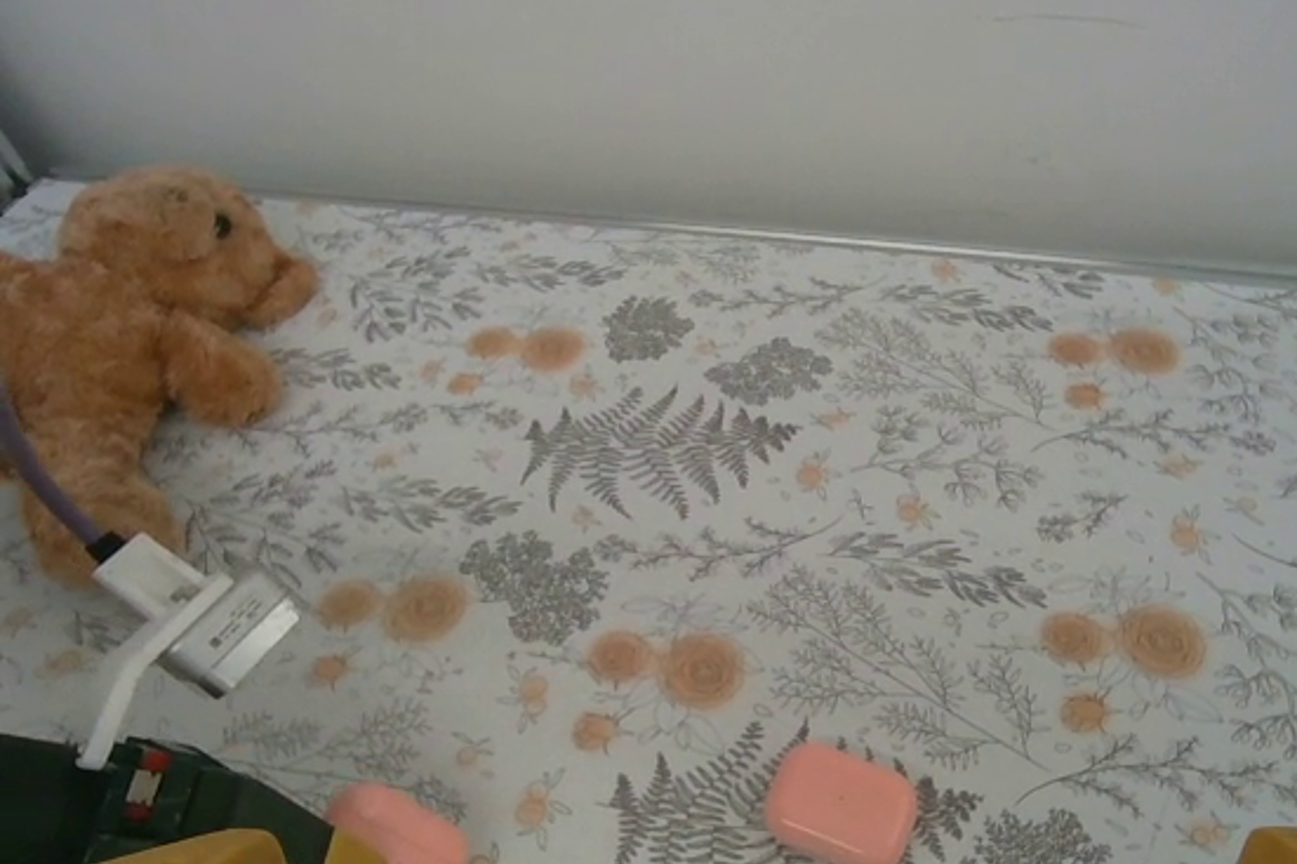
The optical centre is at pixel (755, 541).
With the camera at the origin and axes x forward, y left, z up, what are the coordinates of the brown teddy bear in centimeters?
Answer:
(54.7, 34.8, 16.6)
